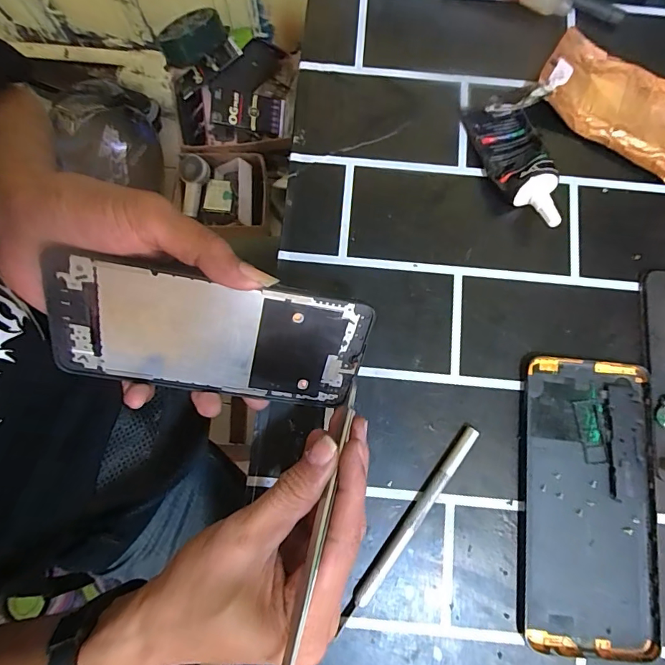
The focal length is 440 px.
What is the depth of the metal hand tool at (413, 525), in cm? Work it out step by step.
Edge pixels: (473, 428), (337, 631)
True size across the view ≈ 14.1 cm
Size in the image = sqrt((473 - 337)^2 + (631 - 428)^2) = 244 px
Distance = focal length * true size / size in the image = 440 * 14.1 / 244 = 25.4 cm
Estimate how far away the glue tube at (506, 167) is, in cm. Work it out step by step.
Edge pixels: (486, 102), (554, 228)
True size across the view ≈ 9.2 cm
Size in the image = sqrt((554 - 486)^2 + (228 - 102)^2) = 143 px
Distance = focal length * true size / size in the image = 440 * 9.2 / 143 = 28.3 cm
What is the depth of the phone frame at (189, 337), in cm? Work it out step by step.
Edge pixels: (47, 305), (364, 351)
True size across the view ≈ 17.1 cm
Size in the image = sqrt((364 - 47)^2 + (351 - 305)^2) = 320 px
Distance = focal length * true size / size in the image = 440 * 17.1 / 320 = 23.5 cm
